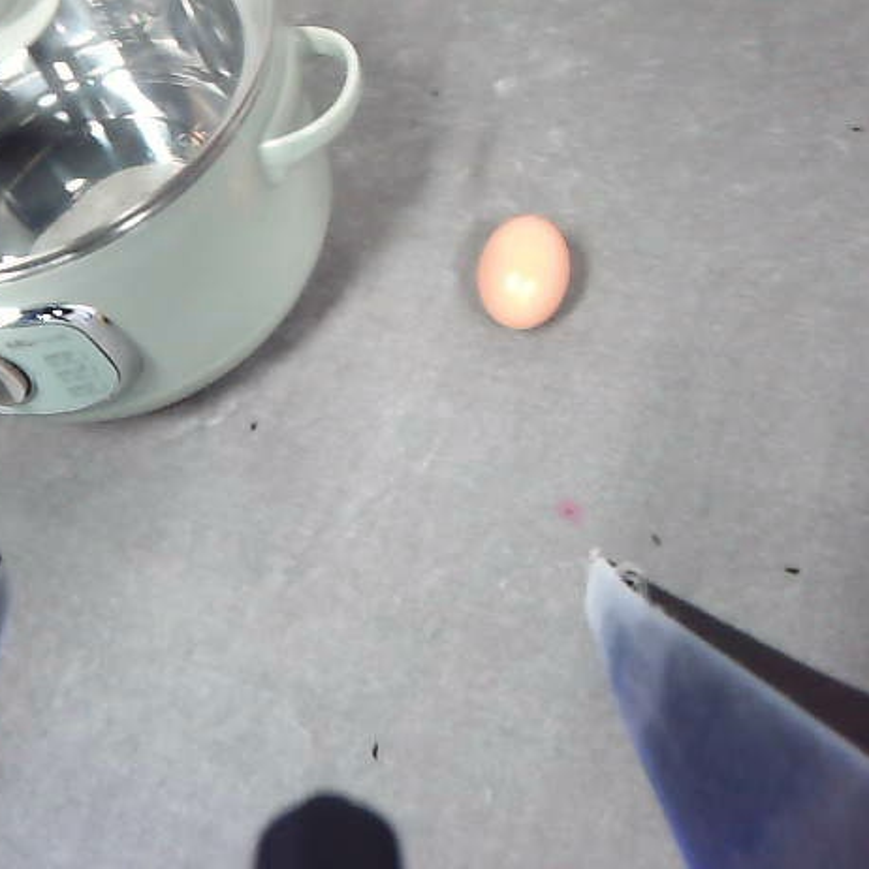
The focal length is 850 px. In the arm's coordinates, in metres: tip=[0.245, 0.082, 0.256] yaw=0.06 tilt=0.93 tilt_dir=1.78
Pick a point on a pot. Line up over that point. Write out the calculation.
Pot: pixel (106, 247)
Going straight down, the gripper lands at: (422, 792)
Offset right in the image ≈ -0.103 m
Offset up in the image ≈ 0.177 m
Image right, in the arm's axes = (cos(yaw), sin(yaw)) = (cos(0.06), sin(0.06)) = (0.998, 0.060)
Image up, in the arm's axes = (-sin(yaw), cos(yaw)) = (-0.060, 0.998)
Move = offset right × image right + offset up × image up = -0.103 × (0.998, 0.060) + 0.177 × (-0.060, 0.998) = (-0.113, 0.170) m
Goal = tip + move = (0.245, 0.082) + (-0.113, 0.170) = (0.132, 0.252) m
Length of the move = √((-0.113)² + 0.170²) = 0.204 m
Lined up to begin with (within 0.02 m)? 0.204 ≥ 0.02, so no
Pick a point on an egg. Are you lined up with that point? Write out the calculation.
Egg: pixel (523, 271)
Going straight down, the gripper lands at: (422, 792)
Offset right in the image ≈ 0.062 m
Offset up in the image ≈ 0.217 m
Image right, in the arm's axes = (cos(yaw), sin(yaw)) = (cos(0.06), sin(0.06)) = (0.998, 0.060)
Image up, in the arm's axes = (-sin(yaw), cos(yaw)) = (-0.060, 0.998)
Move = offset right × image right + offset up × image up = 0.062 × (0.998, 0.060) + 0.217 × (-0.060, 0.998) = (0.049, 0.220) m
Goal = tip + move = (0.245, 0.082) + (0.049, 0.220) = (0.294, 0.302) m
Length of the move = √(0.049² + 0.220²) = 0.225 m
Lined up (within 0.02 m)? 0.225 ≥ 0.02, so no
